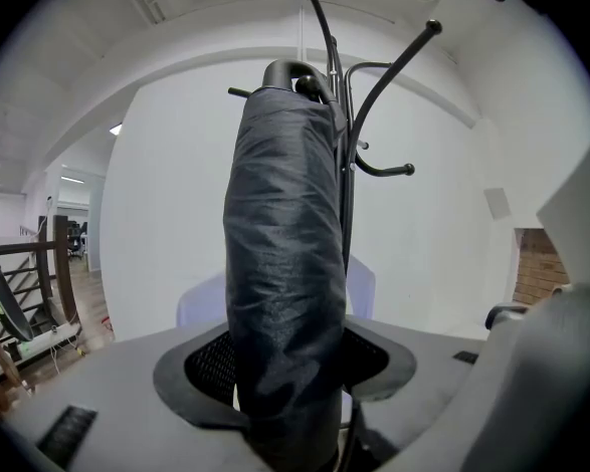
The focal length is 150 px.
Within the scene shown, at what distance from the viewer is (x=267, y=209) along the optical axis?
69mm

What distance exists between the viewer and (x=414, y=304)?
56.4cm

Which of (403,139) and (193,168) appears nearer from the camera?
(193,168)

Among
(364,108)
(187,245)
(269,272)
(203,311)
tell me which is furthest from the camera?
(187,245)

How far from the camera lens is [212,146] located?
1.546 feet

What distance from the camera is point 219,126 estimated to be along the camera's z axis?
476 millimetres

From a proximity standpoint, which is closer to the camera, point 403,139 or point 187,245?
point 187,245

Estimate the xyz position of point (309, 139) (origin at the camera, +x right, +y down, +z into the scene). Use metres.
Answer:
(0.008, -0.054, 0.077)

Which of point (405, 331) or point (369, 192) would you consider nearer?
point (405, 331)

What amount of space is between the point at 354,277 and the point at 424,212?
54.0 centimetres

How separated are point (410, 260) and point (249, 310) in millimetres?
718

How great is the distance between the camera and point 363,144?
1.167ft

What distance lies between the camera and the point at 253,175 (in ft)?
0.239

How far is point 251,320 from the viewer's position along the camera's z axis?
0.197 feet

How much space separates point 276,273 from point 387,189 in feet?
2.137

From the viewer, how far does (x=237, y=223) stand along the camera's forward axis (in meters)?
0.070

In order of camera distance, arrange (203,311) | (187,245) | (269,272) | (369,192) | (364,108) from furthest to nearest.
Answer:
(369,192)
(187,245)
(203,311)
(364,108)
(269,272)

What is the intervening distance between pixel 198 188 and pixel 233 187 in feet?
1.679

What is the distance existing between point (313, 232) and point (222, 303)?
0.214m

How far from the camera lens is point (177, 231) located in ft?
1.478

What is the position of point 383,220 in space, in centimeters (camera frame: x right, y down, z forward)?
(34.5, -6.1, 54.8)

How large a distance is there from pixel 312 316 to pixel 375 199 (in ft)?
1.954

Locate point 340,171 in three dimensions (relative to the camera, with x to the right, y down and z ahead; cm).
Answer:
(6.3, -9.0, 19.8)
